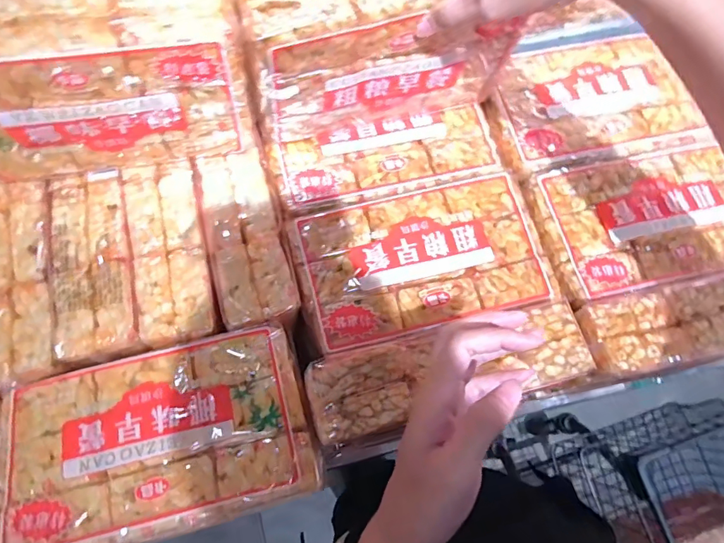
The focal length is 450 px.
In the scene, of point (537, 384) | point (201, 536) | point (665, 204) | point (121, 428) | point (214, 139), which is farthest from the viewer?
point (201, 536)

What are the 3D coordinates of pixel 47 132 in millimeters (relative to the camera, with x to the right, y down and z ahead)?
(-248, -108, 349)

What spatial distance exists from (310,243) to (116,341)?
0.606ft

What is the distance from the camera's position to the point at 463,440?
0.252 metres

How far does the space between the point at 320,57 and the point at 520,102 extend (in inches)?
9.52

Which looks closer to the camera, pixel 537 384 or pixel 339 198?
pixel 537 384

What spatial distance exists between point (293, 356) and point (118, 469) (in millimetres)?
158

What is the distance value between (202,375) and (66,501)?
0.129m

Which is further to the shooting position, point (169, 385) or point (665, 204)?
point (665, 204)

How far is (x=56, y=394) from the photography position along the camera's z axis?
1.139 ft

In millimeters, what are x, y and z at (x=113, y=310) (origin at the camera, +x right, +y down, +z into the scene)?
(-207, 33, 363)

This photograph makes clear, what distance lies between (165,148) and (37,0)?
0.133m

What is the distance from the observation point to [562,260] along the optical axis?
44.3 centimetres

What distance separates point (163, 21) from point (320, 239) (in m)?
0.203

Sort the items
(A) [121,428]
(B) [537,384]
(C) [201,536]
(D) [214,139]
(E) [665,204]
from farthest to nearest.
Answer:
(C) [201,536] → (E) [665,204] → (D) [214,139] → (B) [537,384] → (A) [121,428]

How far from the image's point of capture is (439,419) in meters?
0.261

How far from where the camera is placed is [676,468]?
104.0 centimetres

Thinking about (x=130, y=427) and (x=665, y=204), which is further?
(x=665, y=204)

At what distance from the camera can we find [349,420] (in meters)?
0.341

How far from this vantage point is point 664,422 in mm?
1054

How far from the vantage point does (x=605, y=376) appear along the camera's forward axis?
394 millimetres

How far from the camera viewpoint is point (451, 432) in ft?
0.854

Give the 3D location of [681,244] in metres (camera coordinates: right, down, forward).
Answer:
(0.299, -0.023, 0.448)
